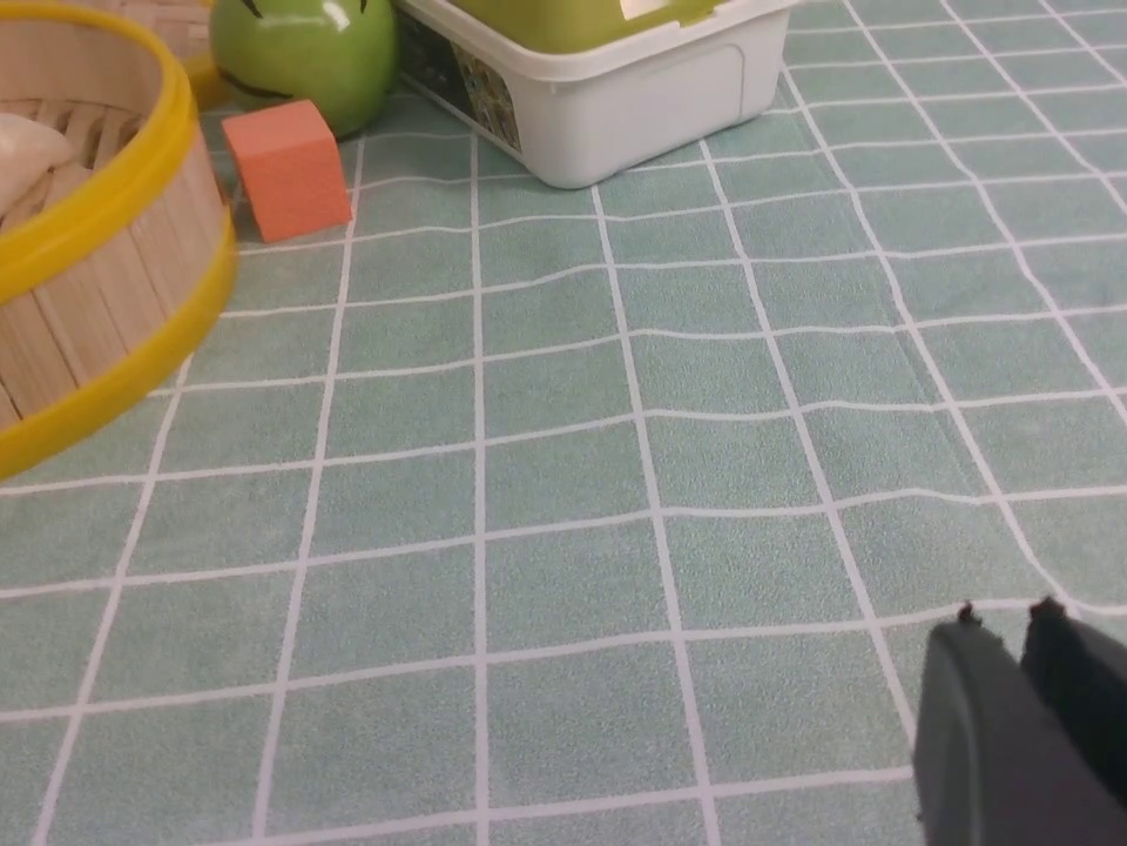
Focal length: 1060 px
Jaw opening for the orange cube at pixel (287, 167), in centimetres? 3.6 cm
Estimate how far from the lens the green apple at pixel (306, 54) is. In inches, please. 15.9 in
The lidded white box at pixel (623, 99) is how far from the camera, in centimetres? 39.0 cm
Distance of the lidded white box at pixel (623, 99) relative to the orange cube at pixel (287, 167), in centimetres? 12.4 cm
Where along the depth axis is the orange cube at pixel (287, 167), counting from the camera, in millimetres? 381 mm
